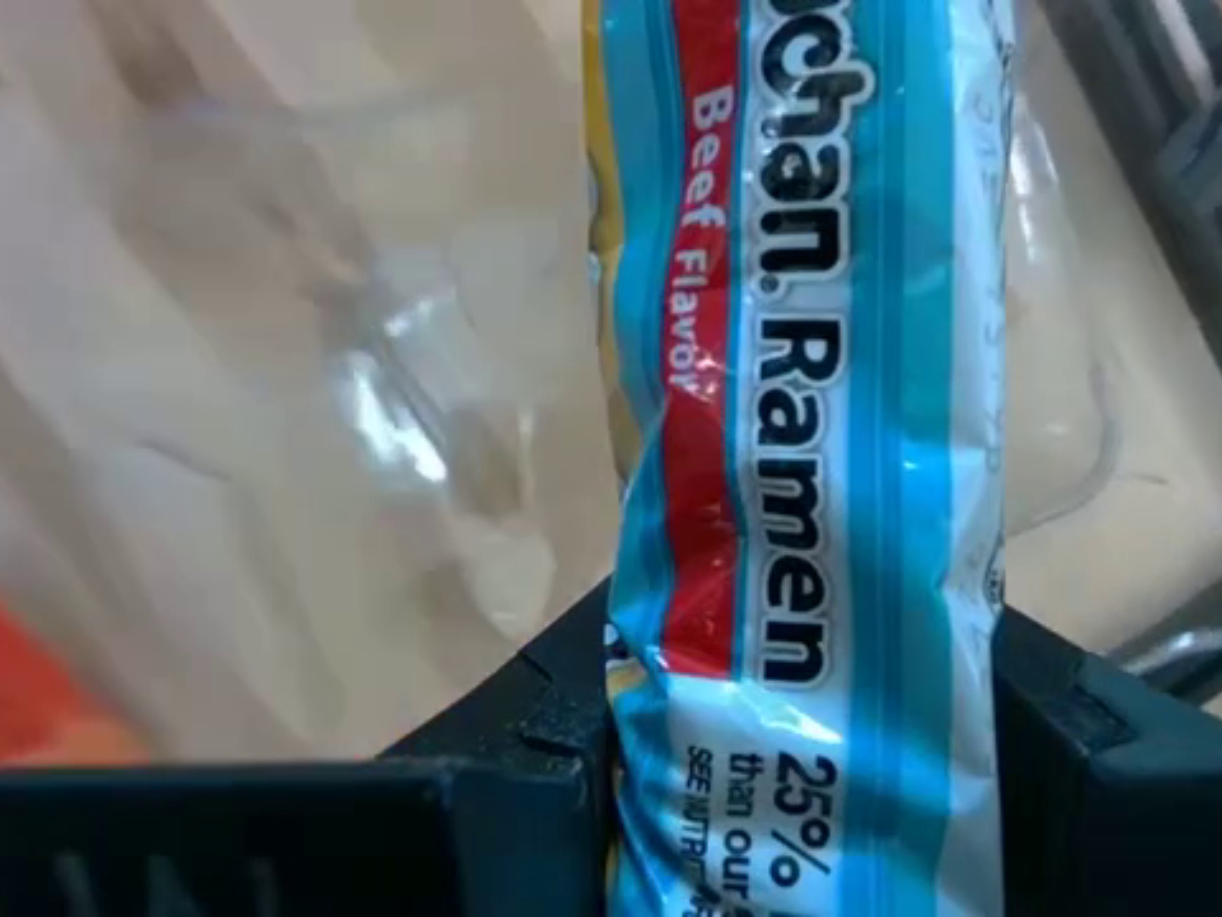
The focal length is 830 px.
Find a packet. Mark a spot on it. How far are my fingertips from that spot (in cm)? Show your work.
Where the fingertips would meet: pixel (795, 597), depth ≈ 10.9 cm
Packet: pixel (803, 115), depth ≈ 6.4 cm
Forward = object depth - fingertip depth = 6.4 - 10.9 = -4.5 cm
Right of the fingertips ≈ -0.4 cm
Down from the fingertips ≈ -4.5 cm
Total distance = √(forward² + right² + down²) = √((-4.5)² + (-0.4)² + (-4.5)²) = 6.4 cm
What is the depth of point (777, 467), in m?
0.062
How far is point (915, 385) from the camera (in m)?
0.062
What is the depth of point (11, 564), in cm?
23.5
